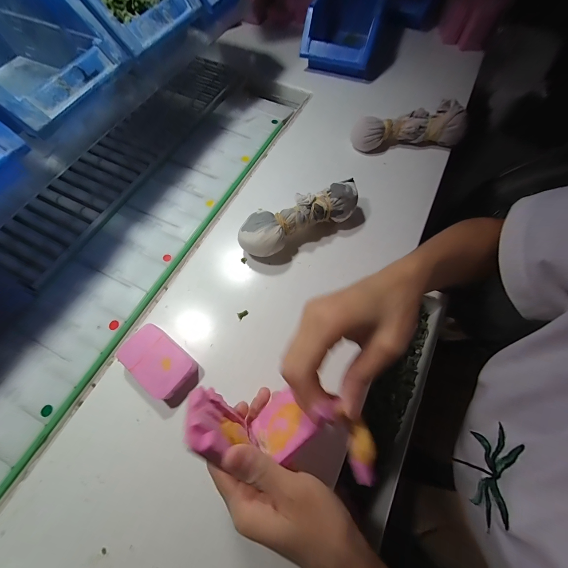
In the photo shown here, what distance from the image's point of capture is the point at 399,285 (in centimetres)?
17.5

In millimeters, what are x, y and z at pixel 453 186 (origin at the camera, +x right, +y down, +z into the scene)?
(481, -276, 731)

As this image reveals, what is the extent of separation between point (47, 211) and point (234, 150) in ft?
0.91

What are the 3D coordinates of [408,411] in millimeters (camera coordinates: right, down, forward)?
(154, 158, 319)

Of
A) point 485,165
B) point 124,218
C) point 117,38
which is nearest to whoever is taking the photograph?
point 117,38

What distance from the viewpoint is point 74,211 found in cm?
36.1

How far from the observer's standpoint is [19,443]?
242 millimetres

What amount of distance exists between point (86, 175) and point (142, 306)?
0.820 feet

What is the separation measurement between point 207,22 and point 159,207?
0.26m

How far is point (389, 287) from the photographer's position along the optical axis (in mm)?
173

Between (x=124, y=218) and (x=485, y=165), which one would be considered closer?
(x=124, y=218)

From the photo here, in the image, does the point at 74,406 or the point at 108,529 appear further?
the point at 74,406

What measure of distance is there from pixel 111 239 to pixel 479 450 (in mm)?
461

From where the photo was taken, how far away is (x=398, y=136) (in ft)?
1.29

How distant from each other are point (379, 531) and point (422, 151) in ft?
1.61

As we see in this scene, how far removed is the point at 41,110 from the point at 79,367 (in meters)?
0.24

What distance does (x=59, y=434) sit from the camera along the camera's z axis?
0.832 feet

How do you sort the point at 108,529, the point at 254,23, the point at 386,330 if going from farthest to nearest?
1. the point at 254,23
2. the point at 108,529
3. the point at 386,330

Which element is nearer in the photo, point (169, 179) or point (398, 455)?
point (398, 455)

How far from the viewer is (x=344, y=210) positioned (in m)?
0.32

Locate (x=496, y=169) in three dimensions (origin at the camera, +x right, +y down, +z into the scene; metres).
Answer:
(0.558, -0.300, 0.677)

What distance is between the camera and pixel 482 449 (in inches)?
9.08

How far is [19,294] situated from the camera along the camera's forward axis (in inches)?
12.29
